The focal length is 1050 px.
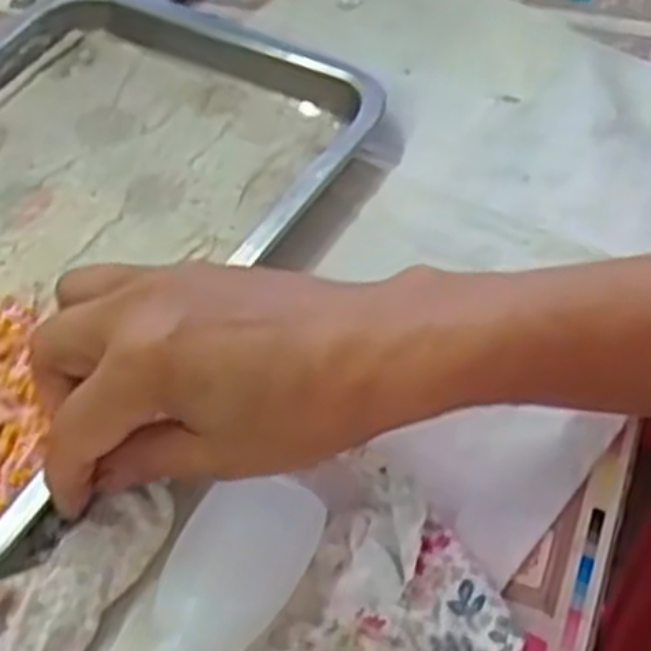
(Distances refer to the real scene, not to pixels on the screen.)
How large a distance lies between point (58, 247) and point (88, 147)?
6.6 cm

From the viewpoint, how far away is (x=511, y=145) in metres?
0.487

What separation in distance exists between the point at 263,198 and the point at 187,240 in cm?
4.3

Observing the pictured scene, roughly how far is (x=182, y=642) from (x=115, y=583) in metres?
0.044

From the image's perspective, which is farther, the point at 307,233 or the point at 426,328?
the point at 307,233

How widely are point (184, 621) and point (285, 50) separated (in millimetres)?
297

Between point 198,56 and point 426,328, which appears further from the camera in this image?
point 198,56

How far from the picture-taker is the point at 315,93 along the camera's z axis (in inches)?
20.21

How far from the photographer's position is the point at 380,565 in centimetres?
35.8

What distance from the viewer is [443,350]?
0.319 metres

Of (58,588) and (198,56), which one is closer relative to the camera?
(58,588)

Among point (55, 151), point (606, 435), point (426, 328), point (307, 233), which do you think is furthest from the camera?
point (55, 151)

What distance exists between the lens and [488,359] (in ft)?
1.059

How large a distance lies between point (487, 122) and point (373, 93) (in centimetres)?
5.6

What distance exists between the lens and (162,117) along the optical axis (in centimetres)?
52.2

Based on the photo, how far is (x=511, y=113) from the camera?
50.2cm

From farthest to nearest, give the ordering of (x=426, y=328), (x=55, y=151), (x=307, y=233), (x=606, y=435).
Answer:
(x=55, y=151) > (x=307, y=233) > (x=606, y=435) > (x=426, y=328)

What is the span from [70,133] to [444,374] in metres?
0.282

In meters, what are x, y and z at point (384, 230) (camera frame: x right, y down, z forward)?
(0.026, -0.041, 0.460)

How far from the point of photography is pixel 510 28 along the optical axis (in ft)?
1.776

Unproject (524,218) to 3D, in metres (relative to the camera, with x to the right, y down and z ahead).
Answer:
(0.087, -0.047, 0.457)

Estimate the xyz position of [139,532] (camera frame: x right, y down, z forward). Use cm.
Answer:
(-6.5, 7.2, 36.9)

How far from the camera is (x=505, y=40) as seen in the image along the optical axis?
534 mm
